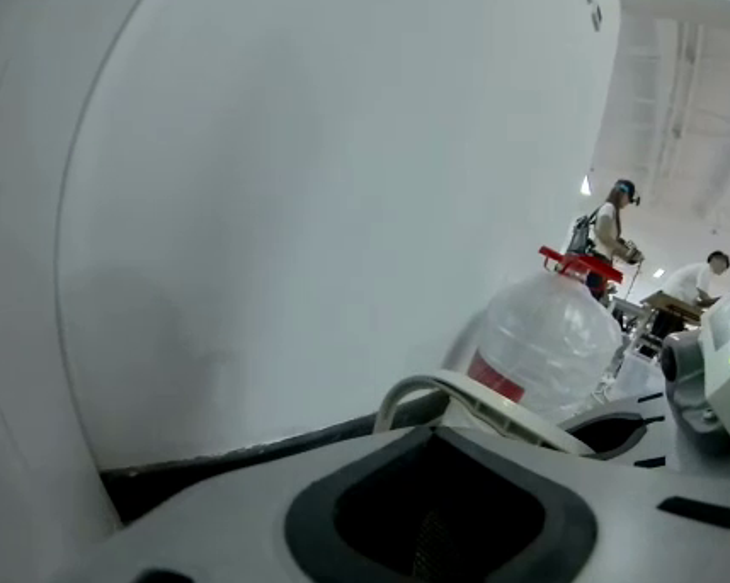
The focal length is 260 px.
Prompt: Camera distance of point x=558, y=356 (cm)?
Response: It's 34.2 centimetres away.

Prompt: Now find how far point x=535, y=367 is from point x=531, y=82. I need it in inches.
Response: Approximately 22.6 inches.

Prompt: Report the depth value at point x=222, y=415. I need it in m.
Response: Depth: 0.275 metres.

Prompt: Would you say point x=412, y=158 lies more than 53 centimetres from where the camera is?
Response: no

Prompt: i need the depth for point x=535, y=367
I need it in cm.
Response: Roughly 36.2 centimetres from the viewpoint.

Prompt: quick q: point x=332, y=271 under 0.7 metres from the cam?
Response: yes

